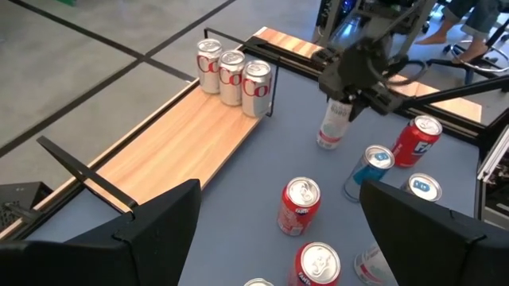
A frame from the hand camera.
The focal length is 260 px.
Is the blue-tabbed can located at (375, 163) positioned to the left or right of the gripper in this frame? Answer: My answer: right.
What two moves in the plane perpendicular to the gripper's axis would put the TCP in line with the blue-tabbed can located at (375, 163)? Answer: It's 19.9 centimeters to the right and 12.9 centimeters down in the gripper's frame.
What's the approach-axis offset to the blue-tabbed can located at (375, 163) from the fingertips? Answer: Looks like 32.0 centimeters.
